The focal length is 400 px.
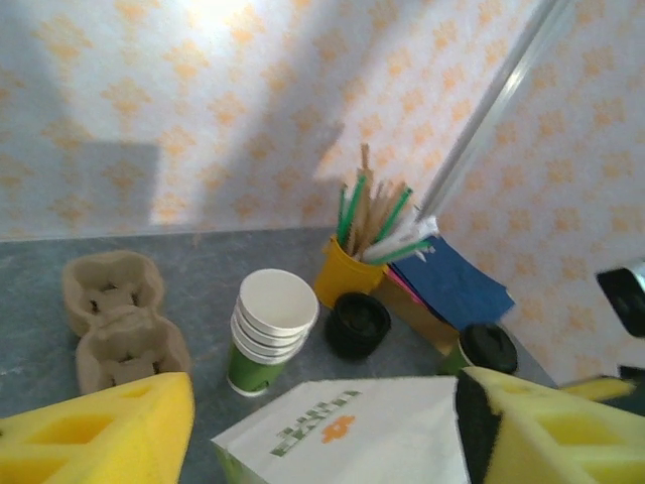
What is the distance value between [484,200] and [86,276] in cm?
79.1

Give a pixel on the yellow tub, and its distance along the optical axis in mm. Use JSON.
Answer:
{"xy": [348, 275], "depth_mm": 630}

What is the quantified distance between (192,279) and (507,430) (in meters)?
0.606

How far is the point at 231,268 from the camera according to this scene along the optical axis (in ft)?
2.211

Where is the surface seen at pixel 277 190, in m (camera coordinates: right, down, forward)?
(-0.078, -0.103, 0.771)

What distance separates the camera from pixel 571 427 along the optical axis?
70 mm

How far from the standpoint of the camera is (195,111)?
592 mm

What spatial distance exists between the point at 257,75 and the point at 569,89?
1.876ft

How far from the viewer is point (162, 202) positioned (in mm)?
673

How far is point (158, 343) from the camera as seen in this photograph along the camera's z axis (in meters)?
0.460

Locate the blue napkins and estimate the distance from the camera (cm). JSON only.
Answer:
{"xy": [454, 287], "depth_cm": 72.7}

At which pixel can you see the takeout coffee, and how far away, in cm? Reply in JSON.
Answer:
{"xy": [491, 346], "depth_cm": 55.4}

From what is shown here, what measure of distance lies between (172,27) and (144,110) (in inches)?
4.70

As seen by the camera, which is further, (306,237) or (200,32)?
(306,237)

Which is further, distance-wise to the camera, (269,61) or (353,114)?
(353,114)

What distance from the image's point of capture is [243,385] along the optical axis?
1.628ft

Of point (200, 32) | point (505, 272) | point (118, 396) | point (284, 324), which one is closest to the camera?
point (118, 396)

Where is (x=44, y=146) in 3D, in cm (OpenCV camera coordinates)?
(-37.0, -13.0, 53.2)

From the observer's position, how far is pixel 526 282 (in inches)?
32.33

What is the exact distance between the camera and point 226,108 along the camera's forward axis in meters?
0.610
